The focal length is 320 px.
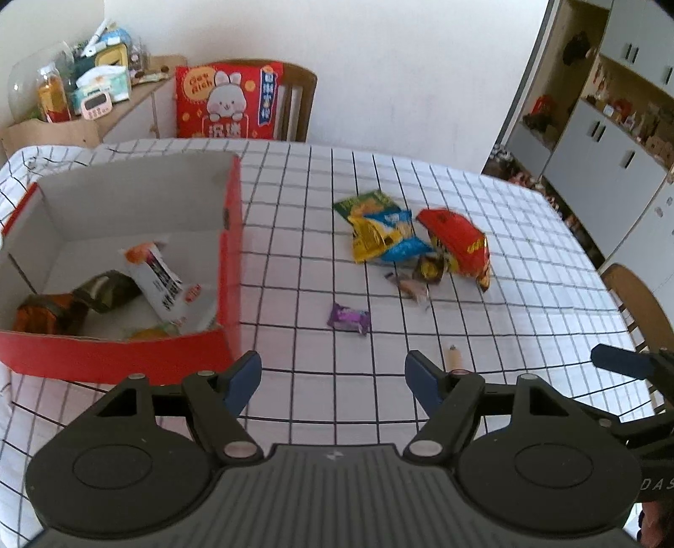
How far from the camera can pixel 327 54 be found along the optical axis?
86.9cm

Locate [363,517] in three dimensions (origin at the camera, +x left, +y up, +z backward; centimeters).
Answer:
(-0.5, -3.8, -4.1)

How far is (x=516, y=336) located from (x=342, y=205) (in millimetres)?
286

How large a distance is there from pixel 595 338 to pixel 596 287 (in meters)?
0.134

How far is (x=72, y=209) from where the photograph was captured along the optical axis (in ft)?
0.932

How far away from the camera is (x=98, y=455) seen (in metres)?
0.045

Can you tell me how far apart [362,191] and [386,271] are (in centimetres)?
15.7

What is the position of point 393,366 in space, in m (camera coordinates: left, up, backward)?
(-0.058, -0.082, -0.293)

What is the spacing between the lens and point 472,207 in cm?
49.5

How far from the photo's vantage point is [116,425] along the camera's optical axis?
0.186ft

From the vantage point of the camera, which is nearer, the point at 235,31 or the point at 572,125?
the point at 235,31

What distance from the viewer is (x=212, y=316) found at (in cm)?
28.1

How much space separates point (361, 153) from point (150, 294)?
432 mm

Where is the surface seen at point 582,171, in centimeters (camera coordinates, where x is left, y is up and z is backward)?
(-181.1, 79.9, -166.3)

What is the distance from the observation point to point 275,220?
1.295 feet

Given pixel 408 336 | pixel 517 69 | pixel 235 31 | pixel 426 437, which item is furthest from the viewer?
pixel 517 69

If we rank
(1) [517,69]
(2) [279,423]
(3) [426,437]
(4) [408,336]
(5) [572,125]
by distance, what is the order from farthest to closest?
(5) [572,125]
(1) [517,69]
(4) [408,336]
(2) [279,423]
(3) [426,437]

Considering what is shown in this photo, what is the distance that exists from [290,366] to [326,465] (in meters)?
0.231

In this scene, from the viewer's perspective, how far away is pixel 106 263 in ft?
1.007

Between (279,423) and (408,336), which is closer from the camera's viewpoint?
(279,423)

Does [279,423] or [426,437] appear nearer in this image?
[426,437]

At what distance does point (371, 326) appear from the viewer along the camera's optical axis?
31.9 cm

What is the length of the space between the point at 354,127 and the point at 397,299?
968mm
